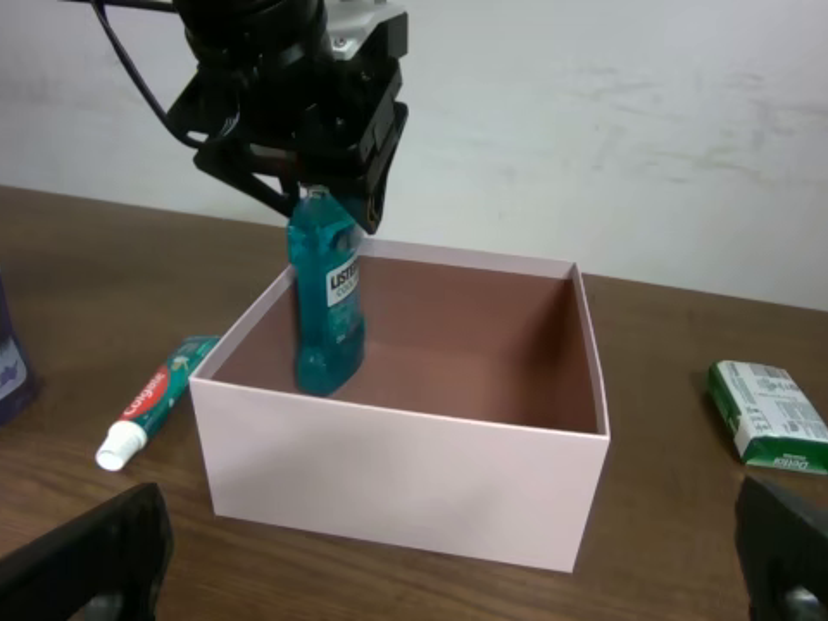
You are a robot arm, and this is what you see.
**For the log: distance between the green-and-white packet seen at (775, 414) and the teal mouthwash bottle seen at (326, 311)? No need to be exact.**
roughly 12 inches

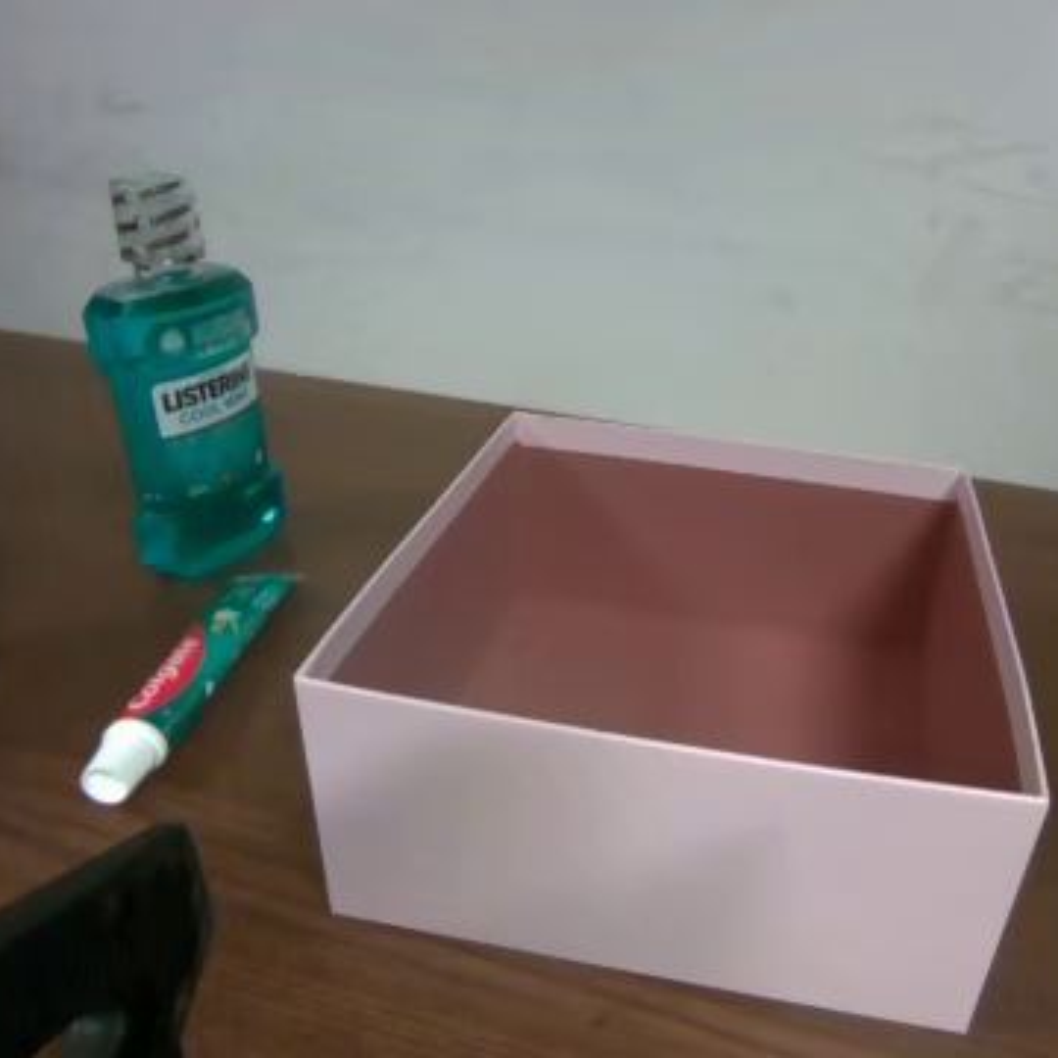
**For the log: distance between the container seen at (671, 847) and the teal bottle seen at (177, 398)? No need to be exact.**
roughly 12 inches

